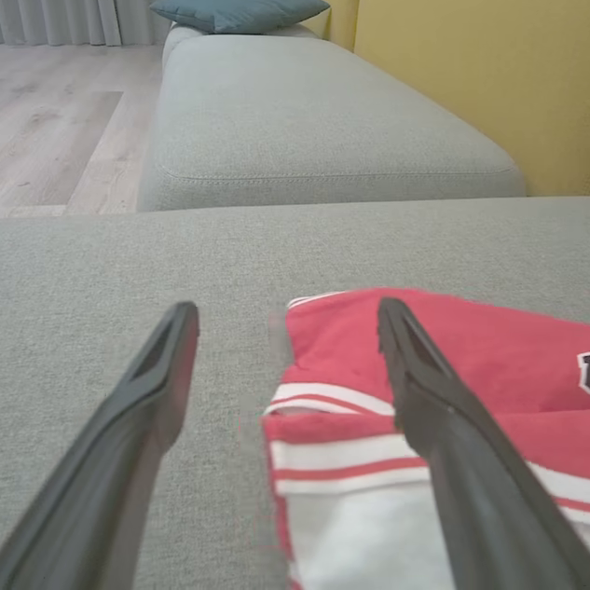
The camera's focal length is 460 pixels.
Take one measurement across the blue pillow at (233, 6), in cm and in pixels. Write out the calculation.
True size ≈ 65.5 cm
Edge pixels: (151, 6), (328, 6)
Apparent size = 328 − 151 = 177 px
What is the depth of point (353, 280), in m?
0.317
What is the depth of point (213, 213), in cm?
42.6
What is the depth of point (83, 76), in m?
2.429
